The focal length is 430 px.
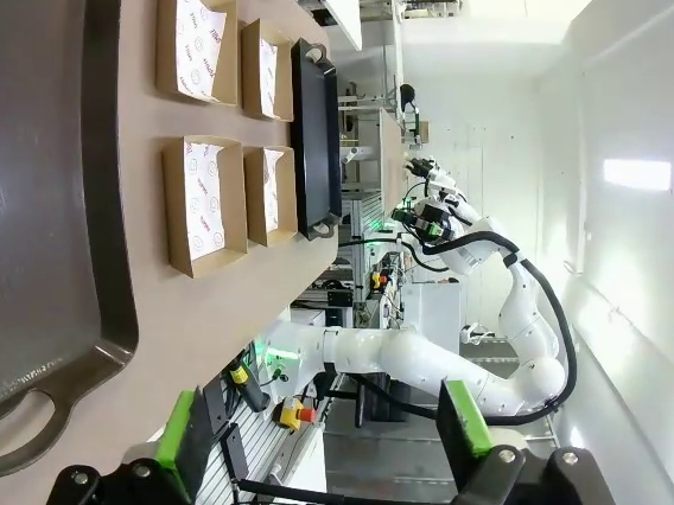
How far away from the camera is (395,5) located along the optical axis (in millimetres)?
3323

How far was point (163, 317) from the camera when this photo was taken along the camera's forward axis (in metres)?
0.409

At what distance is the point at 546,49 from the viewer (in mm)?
3586

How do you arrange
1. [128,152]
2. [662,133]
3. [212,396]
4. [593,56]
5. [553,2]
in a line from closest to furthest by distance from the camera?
[128,152], [212,396], [662,133], [593,56], [553,2]

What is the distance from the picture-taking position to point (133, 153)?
1.179ft

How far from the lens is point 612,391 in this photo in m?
2.833

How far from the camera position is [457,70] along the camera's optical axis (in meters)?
4.166

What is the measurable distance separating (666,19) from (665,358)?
2.208 metres

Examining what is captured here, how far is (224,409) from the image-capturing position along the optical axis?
2.626 feet

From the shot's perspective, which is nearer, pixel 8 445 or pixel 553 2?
pixel 8 445

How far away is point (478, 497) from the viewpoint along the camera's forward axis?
0.251 feet

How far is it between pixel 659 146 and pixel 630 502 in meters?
2.528

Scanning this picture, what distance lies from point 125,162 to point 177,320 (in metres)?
0.176

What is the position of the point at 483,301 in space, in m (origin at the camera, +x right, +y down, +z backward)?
(1.579, 0.530, -4.430)

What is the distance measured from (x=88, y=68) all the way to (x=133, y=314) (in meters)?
0.206

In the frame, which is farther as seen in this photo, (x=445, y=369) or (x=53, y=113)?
(x=445, y=369)

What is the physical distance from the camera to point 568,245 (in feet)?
13.186

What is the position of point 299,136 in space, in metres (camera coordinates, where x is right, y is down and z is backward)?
(-0.068, -0.211, -0.761)

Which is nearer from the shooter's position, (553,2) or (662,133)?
(662,133)

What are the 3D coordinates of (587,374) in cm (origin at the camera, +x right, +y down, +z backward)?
(225.9, 109.3, -330.4)

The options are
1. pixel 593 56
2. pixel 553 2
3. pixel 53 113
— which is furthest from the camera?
pixel 553 2

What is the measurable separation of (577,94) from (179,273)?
4.182 metres

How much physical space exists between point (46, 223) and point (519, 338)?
84.2 cm
